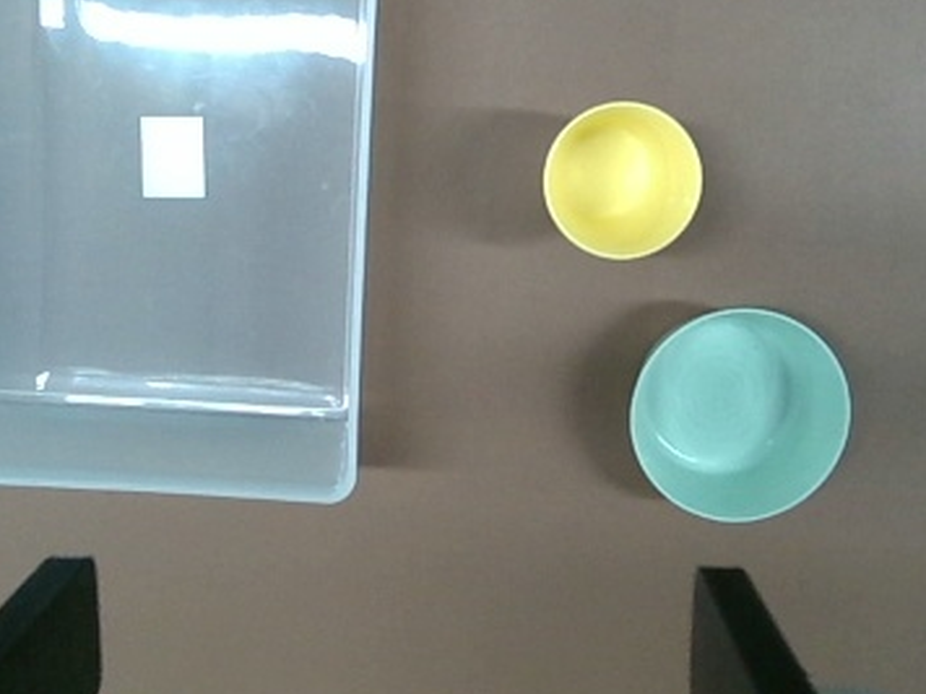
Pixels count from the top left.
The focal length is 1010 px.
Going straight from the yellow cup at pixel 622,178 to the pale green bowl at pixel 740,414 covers 16 cm.
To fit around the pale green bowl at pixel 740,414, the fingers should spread 12 cm.
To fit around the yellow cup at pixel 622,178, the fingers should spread 9 cm.
